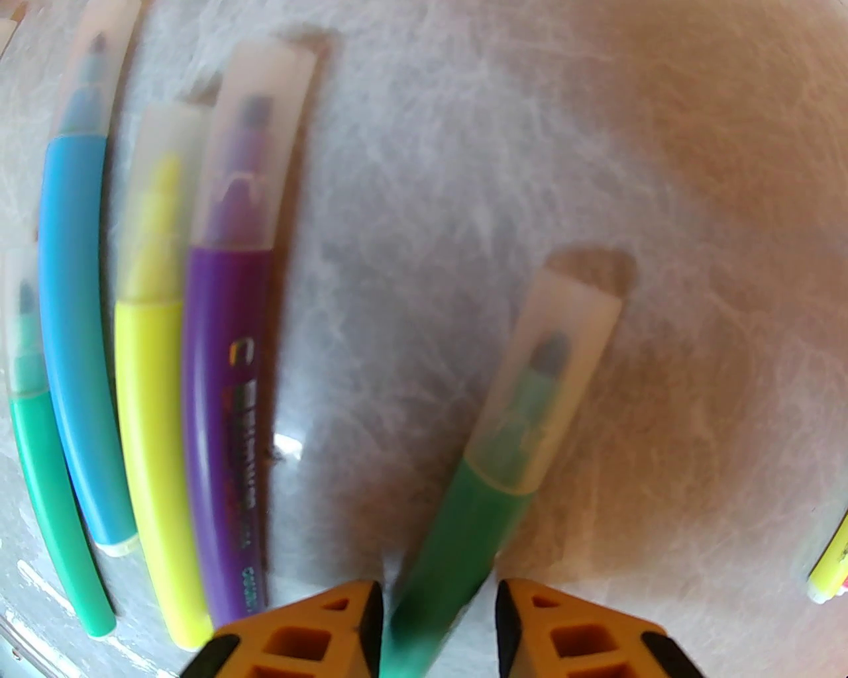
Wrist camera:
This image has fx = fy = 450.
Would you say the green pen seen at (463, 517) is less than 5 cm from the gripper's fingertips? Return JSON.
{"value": true}
